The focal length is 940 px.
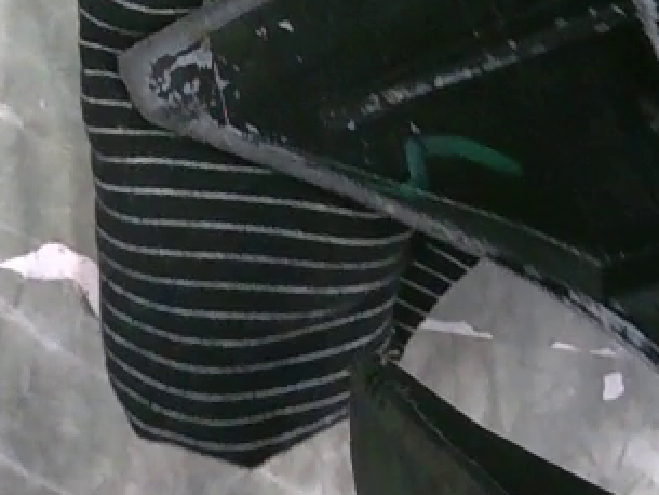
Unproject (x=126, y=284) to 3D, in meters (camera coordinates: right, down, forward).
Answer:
(-0.037, 0.007, 0.165)

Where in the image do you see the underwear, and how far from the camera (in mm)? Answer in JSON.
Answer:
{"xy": [225, 279], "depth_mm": 161}

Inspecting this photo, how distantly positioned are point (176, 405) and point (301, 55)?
67 mm

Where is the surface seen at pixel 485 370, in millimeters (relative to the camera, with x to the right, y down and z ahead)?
(36, 30, 234)

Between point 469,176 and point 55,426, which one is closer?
point 469,176

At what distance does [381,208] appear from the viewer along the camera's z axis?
0.486 feet

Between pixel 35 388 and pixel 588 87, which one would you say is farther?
pixel 35 388

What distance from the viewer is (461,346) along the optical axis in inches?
9.06

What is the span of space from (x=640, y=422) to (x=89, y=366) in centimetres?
14.1

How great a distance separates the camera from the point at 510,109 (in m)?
0.138

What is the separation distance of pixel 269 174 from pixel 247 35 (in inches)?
0.96

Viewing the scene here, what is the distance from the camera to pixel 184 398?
0.550ft

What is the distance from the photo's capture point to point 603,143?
0.449ft

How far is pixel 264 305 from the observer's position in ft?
0.538

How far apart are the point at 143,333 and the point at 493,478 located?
8.7 cm

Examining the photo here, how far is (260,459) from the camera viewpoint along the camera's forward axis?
17.5cm

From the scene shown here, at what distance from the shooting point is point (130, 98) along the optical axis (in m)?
0.154

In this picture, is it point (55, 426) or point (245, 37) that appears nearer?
point (245, 37)
